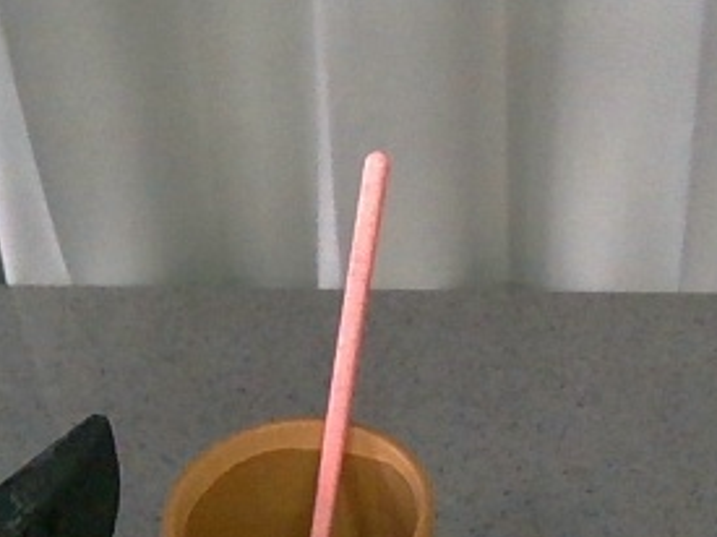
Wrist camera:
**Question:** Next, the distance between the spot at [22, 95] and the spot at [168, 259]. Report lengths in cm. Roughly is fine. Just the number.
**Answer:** 14

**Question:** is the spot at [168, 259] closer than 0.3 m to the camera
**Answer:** No.

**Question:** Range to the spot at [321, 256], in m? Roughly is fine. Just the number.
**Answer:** 0.66

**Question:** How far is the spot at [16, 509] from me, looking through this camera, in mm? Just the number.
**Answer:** 86

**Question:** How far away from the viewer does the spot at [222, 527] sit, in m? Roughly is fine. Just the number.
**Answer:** 0.34

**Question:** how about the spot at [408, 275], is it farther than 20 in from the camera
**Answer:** Yes.

